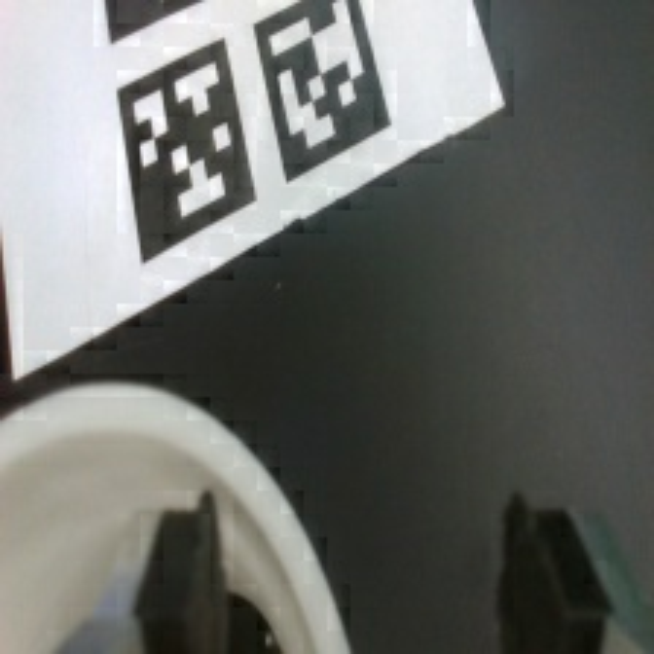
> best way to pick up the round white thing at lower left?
Pinch its rim with one finger inside and one outside, and close gently.
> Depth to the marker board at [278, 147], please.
0.200 m
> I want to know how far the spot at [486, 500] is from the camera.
0.172 m
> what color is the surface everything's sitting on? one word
Black
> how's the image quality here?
Low-res, blurry up close, blocky compression artifacts
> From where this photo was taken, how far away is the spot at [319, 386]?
0.179 m
